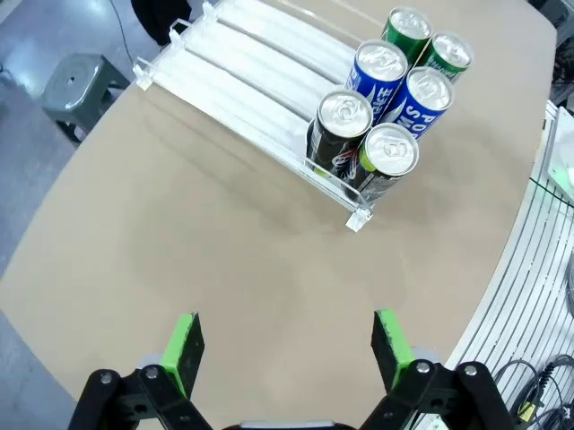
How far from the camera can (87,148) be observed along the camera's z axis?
0.398 m

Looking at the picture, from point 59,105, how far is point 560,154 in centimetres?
155.6

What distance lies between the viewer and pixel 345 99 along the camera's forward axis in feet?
0.949

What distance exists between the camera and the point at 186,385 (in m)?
0.108

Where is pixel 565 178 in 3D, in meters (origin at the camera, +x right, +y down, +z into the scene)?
(0.657, -0.092, 0.556)

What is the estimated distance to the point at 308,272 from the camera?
38.2 centimetres

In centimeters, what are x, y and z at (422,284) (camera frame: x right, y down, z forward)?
(17.3, 8.6, 38.3)

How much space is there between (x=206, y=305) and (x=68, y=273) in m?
0.205

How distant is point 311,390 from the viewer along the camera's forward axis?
1.164 ft

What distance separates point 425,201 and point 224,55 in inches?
13.84

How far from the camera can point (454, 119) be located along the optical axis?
428mm

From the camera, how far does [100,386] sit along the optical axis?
0.082 metres

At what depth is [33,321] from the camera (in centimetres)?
34.8

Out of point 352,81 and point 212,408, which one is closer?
point 352,81

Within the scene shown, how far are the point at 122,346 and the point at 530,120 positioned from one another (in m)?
0.733

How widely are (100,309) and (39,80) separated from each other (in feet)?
6.231

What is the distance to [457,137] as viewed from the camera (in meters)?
0.423

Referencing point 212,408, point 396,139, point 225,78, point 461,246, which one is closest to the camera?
point 396,139

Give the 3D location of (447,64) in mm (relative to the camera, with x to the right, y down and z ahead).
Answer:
(169, -163, 285)

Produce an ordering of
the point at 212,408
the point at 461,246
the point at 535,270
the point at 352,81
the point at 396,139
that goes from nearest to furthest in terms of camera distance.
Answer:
the point at 396,139 < the point at 352,81 < the point at 212,408 < the point at 461,246 < the point at 535,270

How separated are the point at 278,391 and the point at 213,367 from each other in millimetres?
85

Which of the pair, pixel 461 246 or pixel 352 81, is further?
pixel 461 246
